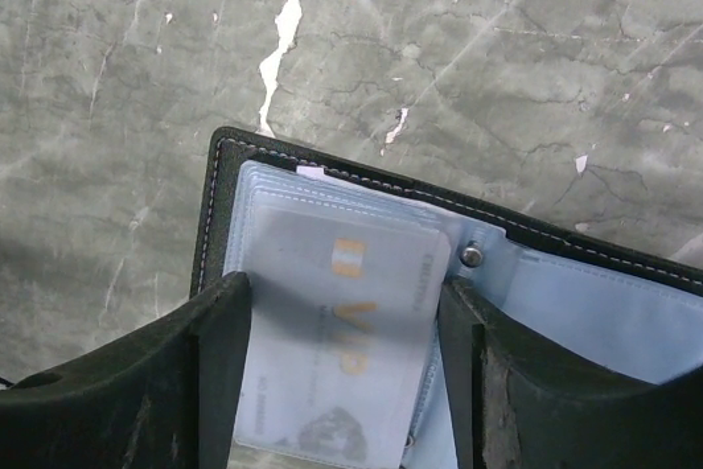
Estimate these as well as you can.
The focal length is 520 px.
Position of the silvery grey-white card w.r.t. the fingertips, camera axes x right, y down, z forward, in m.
-0.008, 0.022, 0.007

